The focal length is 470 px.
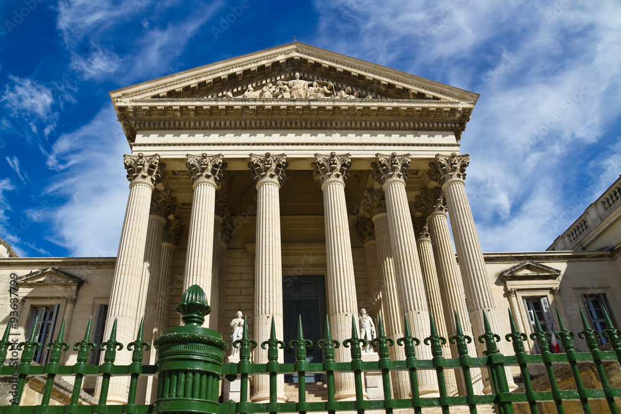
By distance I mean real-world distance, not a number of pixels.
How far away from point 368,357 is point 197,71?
13.7 m

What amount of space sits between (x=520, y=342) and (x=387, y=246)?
55.1 ft

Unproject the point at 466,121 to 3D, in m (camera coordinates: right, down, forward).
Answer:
(6.90, -3.76, 20.56)

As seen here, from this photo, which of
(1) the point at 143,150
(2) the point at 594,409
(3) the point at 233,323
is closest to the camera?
(2) the point at 594,409

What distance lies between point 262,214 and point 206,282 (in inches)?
131

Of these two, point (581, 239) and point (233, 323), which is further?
point (581, 239)

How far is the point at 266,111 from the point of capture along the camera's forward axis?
19766 mm

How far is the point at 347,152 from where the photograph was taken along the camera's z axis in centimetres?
1941

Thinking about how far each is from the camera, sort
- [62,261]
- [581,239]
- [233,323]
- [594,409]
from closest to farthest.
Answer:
[594,409] → [233,323] → [62,261] → [581,239]

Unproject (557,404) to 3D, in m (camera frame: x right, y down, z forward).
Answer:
(2.13, 1.70, 4.01)

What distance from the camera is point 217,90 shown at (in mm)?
20594

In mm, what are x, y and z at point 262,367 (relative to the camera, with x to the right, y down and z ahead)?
(-408, 1365, 3951)

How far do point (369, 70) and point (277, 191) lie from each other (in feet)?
23.3

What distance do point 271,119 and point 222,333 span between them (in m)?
9.98

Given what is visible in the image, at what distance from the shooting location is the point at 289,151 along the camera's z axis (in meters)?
19.6

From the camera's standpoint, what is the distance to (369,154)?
19.6 metres

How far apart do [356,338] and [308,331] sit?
1936cm

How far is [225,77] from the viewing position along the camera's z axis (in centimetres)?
2044

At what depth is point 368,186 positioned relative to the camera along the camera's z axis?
73.6ft

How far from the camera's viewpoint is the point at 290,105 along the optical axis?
19641 mm

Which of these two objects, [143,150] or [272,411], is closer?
[272,411]

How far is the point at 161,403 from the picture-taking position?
136 inches

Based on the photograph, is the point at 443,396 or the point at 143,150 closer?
the point at 443,396
